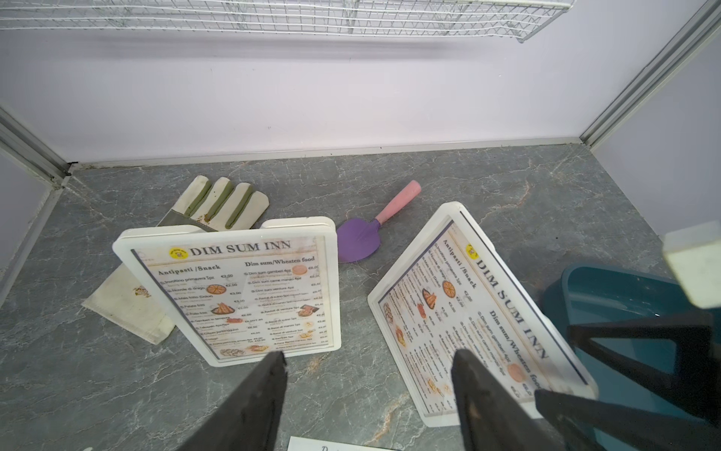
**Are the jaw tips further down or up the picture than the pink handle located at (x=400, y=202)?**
Down

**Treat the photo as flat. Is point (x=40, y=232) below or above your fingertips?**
Above

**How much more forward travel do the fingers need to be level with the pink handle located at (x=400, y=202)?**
14.6 in

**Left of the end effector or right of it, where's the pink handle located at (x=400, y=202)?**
Right

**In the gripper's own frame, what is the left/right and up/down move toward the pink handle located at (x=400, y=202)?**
Right by 2.7 in and down by 3.6 in

